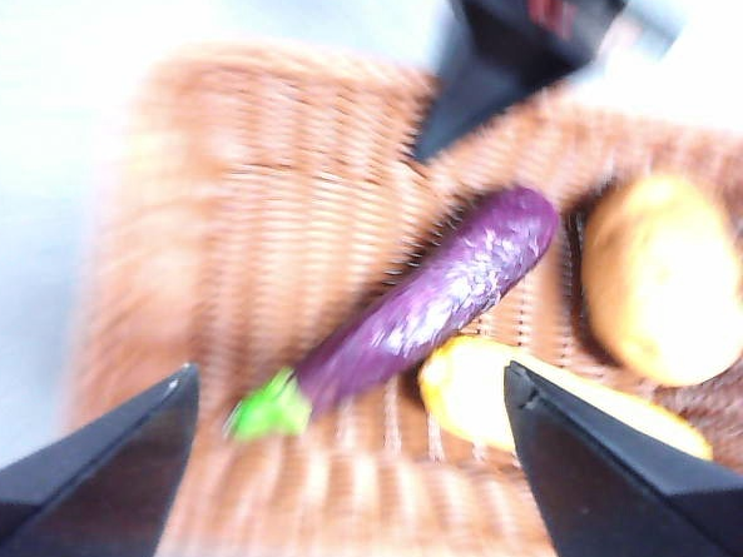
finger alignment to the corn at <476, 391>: 52 millimeters right and 60 millimeters down
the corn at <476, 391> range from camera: 237 millimeters
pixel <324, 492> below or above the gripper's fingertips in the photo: below
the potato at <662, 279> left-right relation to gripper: right
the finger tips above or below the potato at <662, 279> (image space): below
